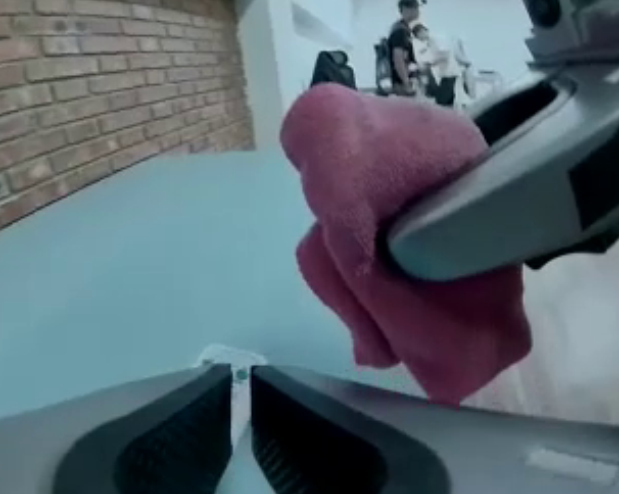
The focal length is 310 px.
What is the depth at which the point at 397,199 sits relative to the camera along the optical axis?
9.7 cm

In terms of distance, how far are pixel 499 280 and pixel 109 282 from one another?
0.349 metres

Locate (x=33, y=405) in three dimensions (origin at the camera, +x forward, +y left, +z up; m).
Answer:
(0.159, 0.195, -0.127)

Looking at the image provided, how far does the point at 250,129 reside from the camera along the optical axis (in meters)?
1.624

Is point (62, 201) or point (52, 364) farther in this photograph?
point (62, 201)

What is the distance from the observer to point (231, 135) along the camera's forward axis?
1.421 meters

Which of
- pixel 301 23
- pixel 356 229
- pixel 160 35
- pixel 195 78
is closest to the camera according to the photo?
pixel 356 229

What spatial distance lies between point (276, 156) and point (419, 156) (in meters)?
0.702

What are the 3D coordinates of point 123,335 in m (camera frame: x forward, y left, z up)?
(0.230, 0.156, -0.081)

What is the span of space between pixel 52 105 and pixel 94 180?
9.30 inches

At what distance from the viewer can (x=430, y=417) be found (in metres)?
0.077

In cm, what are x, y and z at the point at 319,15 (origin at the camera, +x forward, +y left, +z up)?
(248.6, -19.3, 217.3)

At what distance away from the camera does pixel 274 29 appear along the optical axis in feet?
4.544

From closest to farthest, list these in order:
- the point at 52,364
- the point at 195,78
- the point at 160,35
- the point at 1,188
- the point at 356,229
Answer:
the point at 356,229 → the point at 52,364 → the point at 1,188 → the point at 160,35 → the point at 195,78

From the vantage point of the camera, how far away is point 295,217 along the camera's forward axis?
16.75 inches

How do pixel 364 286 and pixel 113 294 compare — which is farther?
pixel 113 294

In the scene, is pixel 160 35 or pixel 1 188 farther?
pixel 160 35

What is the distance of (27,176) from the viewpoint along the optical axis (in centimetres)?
49.6

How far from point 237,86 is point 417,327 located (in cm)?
163.2

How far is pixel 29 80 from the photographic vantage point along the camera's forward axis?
451 millimetres

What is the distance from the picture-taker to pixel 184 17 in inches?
37.60

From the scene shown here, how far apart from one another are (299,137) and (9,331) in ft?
1.118

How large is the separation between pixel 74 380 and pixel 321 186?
0.236 m
